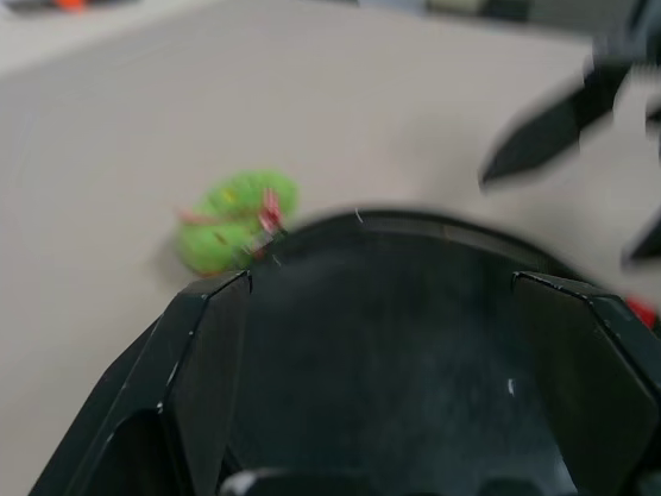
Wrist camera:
Operator: is the spot at (246, 220) more distant from the lens than the spot at (170, 375)
Write 1 for yes and 0 for no.
Robot: 1
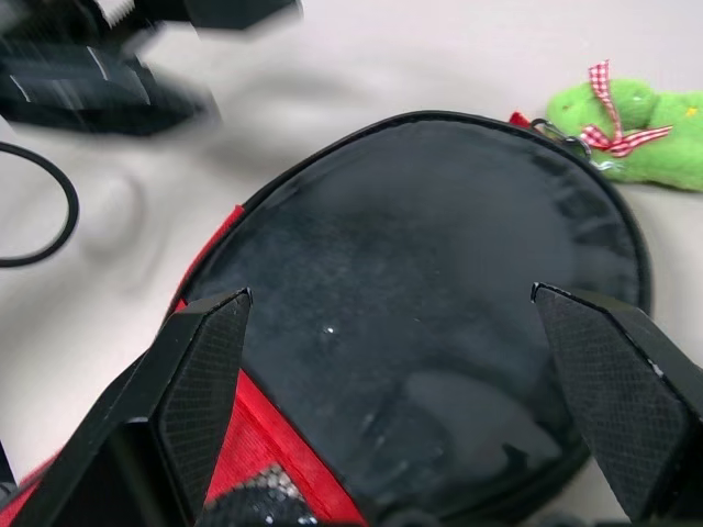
Operator: is the spot at (334, 393) more distant from the lens than the spot at (616, 109)
Write 1 for yes and 0 for no.
Robot: 0
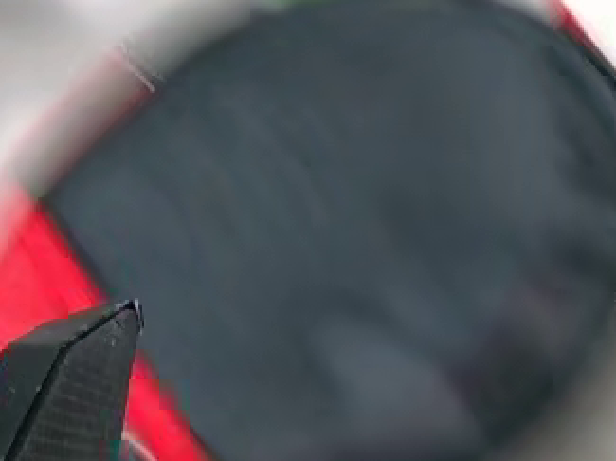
Operator: is the spot at (154, 116) more distant from the lens than the spot at (328, 281)
Write 1 for yes and 0 for no.
Robot: 1
